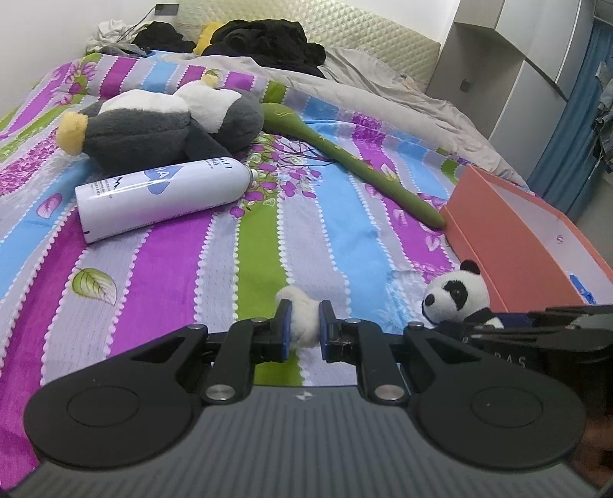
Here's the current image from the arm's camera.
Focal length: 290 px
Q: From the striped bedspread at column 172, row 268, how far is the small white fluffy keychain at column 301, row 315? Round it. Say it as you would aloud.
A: Sixteen centimetres.
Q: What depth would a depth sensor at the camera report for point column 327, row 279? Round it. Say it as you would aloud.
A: Twenty-eight centimetres.
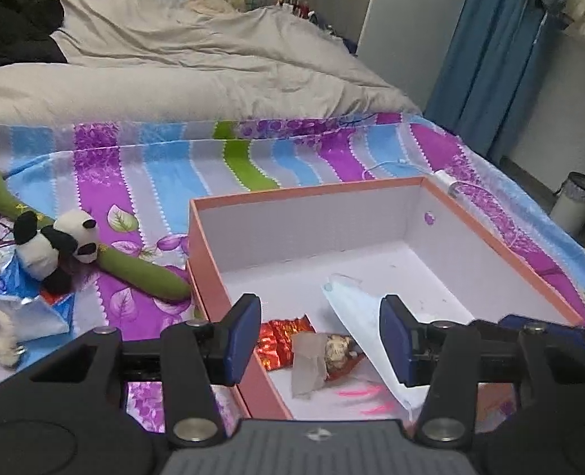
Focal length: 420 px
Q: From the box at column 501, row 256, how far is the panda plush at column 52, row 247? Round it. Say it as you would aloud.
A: Fifty-two centimetres.
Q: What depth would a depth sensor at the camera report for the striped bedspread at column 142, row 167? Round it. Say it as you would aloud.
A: Sixty-four centimetres.
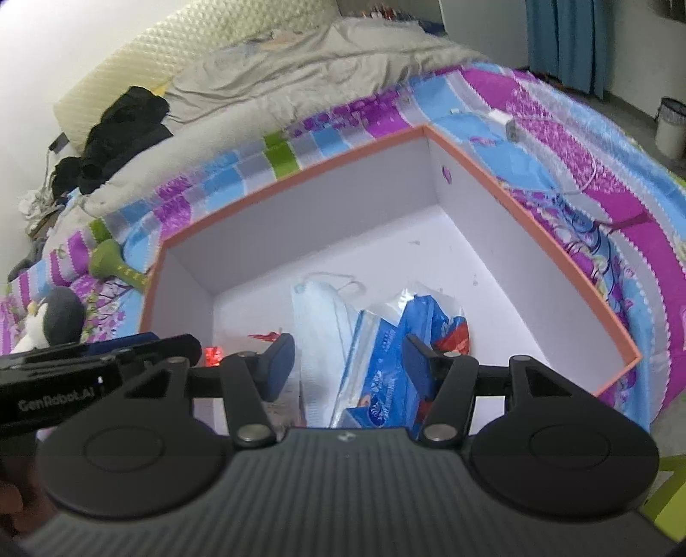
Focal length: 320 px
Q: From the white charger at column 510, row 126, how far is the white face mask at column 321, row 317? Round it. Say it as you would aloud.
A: Forty-one centimetres.
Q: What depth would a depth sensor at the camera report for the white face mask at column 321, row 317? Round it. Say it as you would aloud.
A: Twenty-eight centimetres.
